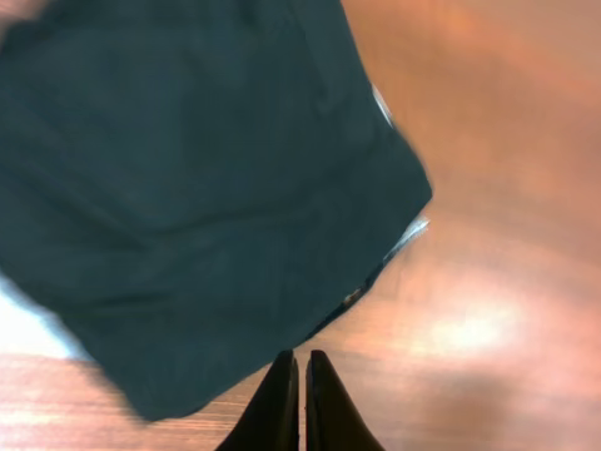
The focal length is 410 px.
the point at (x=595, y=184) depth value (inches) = 19.1
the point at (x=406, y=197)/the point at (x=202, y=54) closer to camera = point at (x=202, y=54)
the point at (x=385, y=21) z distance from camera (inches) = 16.0
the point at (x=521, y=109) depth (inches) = 18.0
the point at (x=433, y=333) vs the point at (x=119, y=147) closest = point at (x=119, y=147)
